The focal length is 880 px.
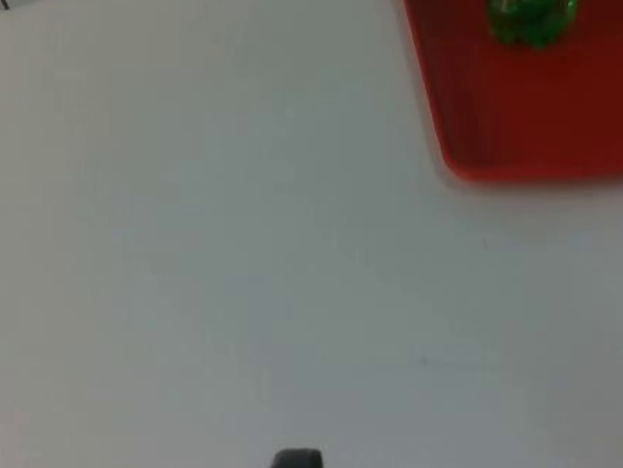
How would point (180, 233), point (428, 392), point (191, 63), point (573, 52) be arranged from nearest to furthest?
1. point (428, 392)
2. point (180, 233)
3. point (573, 52)
4. point (191, 63)

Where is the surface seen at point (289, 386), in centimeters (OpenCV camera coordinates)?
(-1.2, 8.2, 46.8)

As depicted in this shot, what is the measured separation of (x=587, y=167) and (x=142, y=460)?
11.89 inches

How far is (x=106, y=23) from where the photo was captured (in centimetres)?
71.1

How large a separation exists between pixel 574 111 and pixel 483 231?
0.11 metres

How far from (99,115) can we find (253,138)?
0.394 feet

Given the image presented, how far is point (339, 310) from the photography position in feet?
1.62

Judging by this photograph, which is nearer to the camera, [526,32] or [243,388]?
[243,388]

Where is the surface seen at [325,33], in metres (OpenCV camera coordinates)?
(0.010, -0.149, 0.661)

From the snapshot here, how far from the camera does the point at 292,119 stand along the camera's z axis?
0.60 m

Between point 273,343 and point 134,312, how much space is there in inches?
3.49

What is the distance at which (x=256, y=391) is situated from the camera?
1.539 feet

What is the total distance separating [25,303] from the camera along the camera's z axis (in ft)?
1.75

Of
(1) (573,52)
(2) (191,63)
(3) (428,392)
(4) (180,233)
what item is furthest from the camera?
(2) (191,63)

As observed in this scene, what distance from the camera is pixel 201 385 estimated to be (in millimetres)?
477

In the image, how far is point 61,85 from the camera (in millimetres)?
669

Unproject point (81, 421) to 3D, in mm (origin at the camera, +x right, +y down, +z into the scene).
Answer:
(-123, 100, 474)

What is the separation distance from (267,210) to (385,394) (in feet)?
0.50

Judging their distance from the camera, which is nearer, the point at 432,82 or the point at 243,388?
the point at 243,388

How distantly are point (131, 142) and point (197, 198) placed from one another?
0.258 feet

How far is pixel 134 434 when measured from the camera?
0.46 meters

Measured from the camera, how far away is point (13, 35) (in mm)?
720

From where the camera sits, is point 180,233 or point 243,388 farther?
point 180,233
